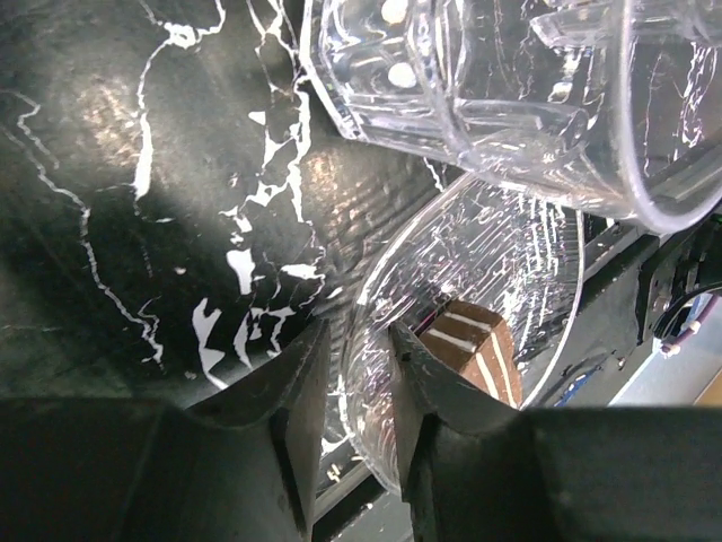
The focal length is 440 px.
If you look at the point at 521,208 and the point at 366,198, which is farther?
the point at 521,208

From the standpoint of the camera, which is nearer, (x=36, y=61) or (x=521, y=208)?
(x=36, y=61)

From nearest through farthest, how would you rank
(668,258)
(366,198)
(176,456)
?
(176,456)
(366,198)
(668,258)

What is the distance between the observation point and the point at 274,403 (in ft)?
0.262

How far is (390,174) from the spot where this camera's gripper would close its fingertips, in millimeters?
56

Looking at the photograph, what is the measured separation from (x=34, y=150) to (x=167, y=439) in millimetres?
87

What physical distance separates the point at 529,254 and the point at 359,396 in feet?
0.366

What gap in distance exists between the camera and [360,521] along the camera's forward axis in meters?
0.197

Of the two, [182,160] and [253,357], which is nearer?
[182,160]

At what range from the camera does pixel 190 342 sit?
0.125 m

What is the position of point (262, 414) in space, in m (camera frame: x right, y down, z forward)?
(-0.017, 0.023, 0.072)

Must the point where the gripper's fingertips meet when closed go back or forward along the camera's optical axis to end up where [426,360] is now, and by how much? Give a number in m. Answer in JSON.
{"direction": "back", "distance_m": 0.043}

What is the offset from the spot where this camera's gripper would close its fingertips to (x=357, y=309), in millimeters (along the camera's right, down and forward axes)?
(0, -7, 11)

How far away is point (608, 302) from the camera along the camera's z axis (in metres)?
0.300

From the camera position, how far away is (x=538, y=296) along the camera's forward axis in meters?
0.233

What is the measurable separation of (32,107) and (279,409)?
0.080 meters

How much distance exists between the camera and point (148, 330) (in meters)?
0.116

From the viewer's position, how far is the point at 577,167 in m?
0.073

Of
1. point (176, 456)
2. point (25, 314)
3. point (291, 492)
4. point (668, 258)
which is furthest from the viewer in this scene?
point (668, 258)

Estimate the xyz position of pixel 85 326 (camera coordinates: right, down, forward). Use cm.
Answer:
(-6.8, 1.3, 10.7)

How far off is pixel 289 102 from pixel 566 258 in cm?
17.1

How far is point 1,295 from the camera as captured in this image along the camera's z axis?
0.095 m

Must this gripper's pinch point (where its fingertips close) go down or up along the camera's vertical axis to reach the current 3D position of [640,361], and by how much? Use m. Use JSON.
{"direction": "down", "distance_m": 0.055}

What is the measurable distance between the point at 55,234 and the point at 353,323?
0.313ft

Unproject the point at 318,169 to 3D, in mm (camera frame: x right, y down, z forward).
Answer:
(-13, -32, 135)

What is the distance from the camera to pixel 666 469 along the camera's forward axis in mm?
31

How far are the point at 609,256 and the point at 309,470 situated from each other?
0.273m
